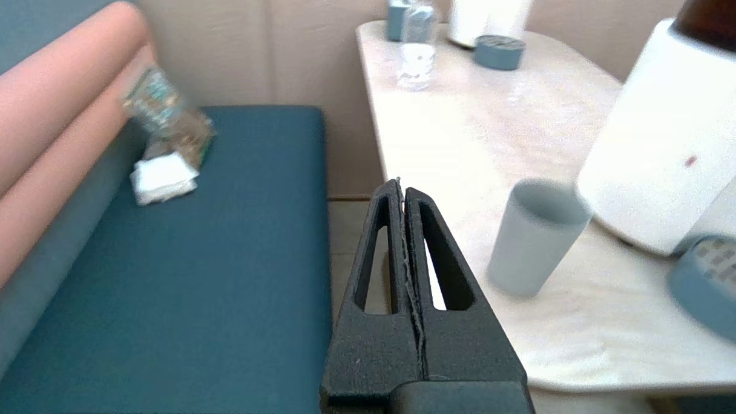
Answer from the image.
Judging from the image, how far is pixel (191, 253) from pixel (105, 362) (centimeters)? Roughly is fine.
27 centimeters
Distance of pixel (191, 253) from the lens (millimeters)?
876 millimeters
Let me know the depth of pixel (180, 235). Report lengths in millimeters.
917 millimeters
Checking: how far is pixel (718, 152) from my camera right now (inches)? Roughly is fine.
16 inches
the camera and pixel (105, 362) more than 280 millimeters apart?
yep
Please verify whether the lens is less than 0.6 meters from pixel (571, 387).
yep
